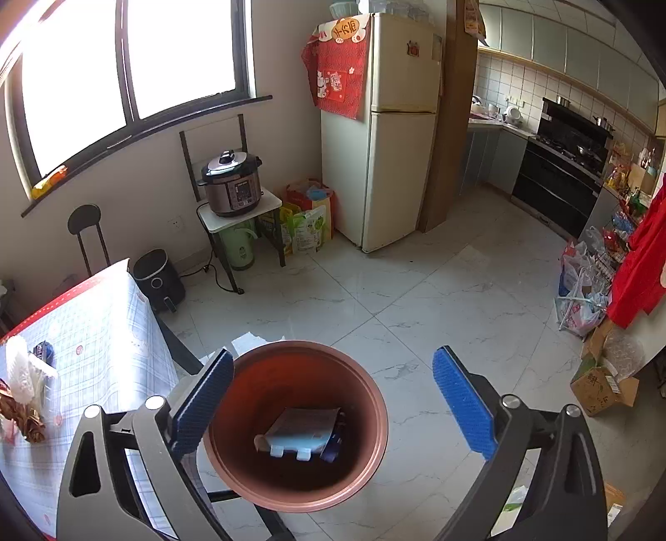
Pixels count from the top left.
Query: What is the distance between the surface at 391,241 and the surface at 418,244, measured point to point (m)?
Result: 0.21
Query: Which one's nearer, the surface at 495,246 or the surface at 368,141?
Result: surface at 368,141
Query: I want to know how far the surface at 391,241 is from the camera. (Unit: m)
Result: 1.63
